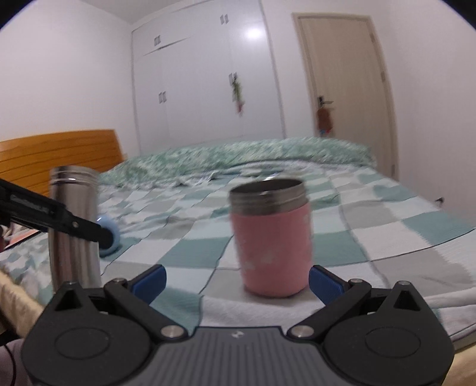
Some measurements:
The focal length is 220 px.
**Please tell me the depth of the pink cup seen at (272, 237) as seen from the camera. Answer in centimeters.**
19.3 centimeters.

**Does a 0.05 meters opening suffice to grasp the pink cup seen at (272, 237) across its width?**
Nope.

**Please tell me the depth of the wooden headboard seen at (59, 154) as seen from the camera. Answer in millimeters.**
1315 millimeters.

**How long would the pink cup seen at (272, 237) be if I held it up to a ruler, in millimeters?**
130 millimeters.

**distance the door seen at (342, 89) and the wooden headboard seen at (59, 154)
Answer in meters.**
2.679 meters.

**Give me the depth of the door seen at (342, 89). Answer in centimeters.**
181.7 centimeters.

